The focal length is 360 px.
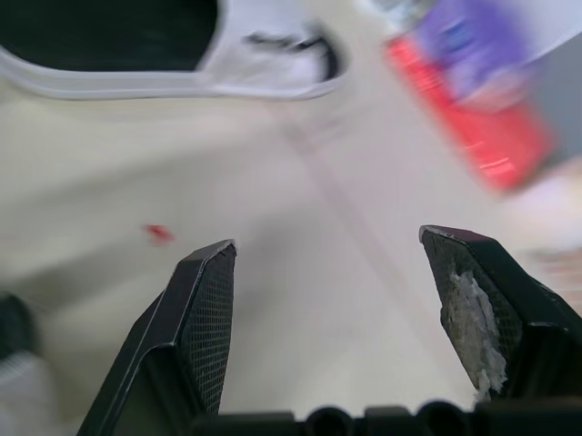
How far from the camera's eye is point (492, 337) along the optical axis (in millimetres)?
67

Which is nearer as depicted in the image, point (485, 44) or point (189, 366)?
point (189, 366)

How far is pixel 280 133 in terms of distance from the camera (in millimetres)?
269

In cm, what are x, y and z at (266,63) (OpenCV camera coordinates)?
(-1.9, -11.1, 25.4)

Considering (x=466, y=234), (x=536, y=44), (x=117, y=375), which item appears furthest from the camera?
(x=536, y=44)

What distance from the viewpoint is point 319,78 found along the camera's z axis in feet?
1.015

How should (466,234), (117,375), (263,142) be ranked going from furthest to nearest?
(263,142) → (466,234) → (117,375)

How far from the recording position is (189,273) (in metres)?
0.075

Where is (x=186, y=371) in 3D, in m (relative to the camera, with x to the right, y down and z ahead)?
(-0.019, 0.027, 0.063)

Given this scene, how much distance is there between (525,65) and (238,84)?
312 millimetres

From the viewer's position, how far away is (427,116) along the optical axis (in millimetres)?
396

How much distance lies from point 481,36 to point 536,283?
392 millimetres

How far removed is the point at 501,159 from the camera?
0.412 m

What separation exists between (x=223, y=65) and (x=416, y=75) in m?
0.244

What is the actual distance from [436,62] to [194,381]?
435 mm

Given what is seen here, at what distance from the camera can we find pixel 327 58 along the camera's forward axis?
0.310m

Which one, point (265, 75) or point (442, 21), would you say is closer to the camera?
point (265, 75)

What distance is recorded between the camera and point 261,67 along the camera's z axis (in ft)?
0.839

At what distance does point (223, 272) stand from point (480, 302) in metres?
0.059

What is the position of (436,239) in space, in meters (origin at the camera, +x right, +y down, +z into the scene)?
(0.037, 0.006, 0.092)

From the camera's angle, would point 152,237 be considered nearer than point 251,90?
Yes

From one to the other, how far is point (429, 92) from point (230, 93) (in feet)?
0.799

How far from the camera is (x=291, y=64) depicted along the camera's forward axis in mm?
271
